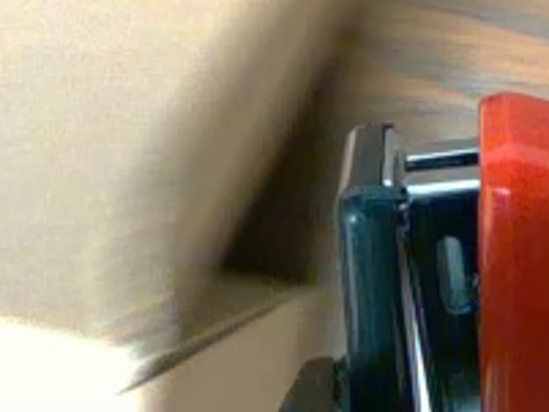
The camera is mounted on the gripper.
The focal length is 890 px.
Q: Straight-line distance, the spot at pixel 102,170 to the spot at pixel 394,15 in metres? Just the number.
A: 0.089
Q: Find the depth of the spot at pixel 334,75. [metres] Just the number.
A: 0.243
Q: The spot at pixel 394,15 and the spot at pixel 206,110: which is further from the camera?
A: spot at pixel 394,15
